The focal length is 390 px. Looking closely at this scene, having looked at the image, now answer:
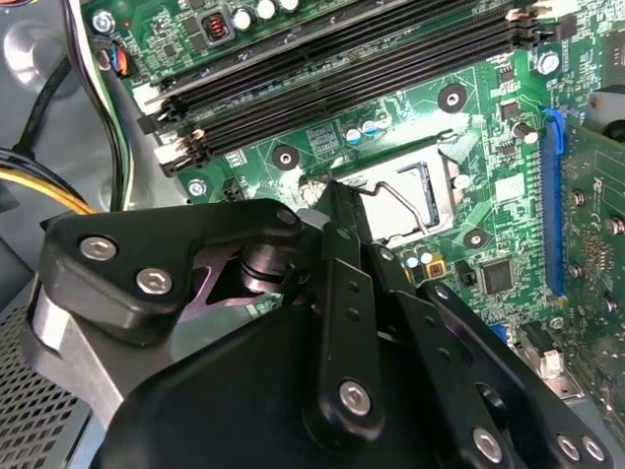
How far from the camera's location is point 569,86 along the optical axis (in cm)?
16.2

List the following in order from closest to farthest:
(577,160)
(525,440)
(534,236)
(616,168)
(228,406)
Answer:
(228,406) → (525,440) → (616,168) → (577,160) → (534,236)

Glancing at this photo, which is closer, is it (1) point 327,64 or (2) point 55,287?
(2) point 55,287

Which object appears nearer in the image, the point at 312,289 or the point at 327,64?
the point at 312,289

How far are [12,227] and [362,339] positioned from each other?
0.681 ft

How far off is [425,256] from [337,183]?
6.7cm

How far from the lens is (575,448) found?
0.08m

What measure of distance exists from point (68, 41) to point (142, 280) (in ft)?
0.39

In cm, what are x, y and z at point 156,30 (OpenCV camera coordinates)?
(-5.9, -7.8, 14.6)

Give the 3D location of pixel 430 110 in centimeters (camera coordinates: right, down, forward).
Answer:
(5.0, -5.3, 16.6)

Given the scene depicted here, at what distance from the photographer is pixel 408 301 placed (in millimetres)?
99

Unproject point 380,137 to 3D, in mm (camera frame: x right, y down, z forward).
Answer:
(30, -43, 172)

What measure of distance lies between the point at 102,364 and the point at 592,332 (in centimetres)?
21.3

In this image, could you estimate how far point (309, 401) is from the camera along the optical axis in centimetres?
6.4

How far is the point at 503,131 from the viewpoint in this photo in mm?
171

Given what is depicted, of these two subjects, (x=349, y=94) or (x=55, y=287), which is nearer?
(x=55, y=287)

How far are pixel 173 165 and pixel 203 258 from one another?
0.08 meters

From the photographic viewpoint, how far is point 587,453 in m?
0.08

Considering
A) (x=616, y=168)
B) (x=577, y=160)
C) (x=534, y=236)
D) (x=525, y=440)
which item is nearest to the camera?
(x=525, y=440)

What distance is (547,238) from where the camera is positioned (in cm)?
19.8

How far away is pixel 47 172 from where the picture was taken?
141mm

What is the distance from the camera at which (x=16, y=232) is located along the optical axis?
0.661 feet

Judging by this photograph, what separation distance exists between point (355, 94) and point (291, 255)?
0.08m
